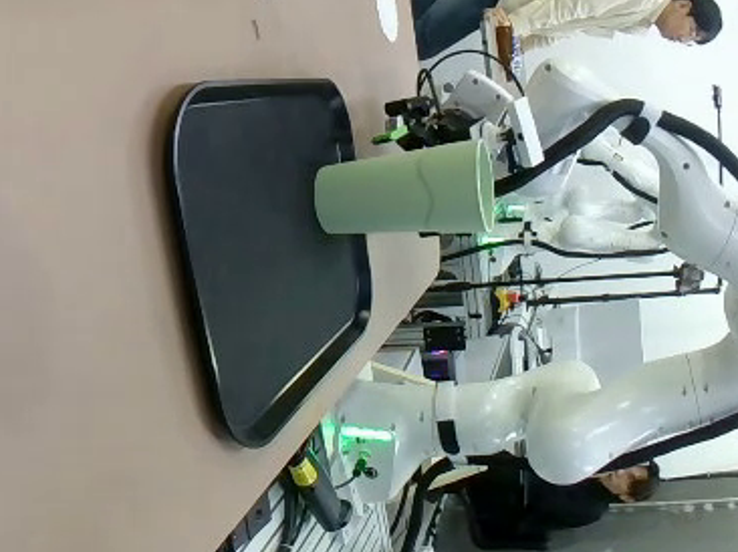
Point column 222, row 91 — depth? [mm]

503 mm

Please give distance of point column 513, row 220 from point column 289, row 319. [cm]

197.2 cm

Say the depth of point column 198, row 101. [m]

0.477 m

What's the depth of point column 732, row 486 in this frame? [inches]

156.2 in

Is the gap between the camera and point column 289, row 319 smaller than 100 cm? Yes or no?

yes

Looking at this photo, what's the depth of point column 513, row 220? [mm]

2491 mm

